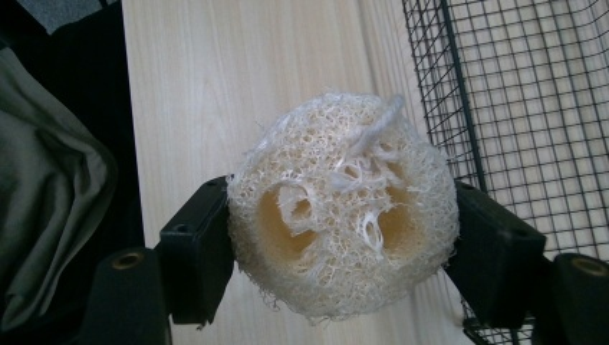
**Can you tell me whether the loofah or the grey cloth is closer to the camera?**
The loofah.

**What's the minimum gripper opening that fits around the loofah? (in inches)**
2.1 in.

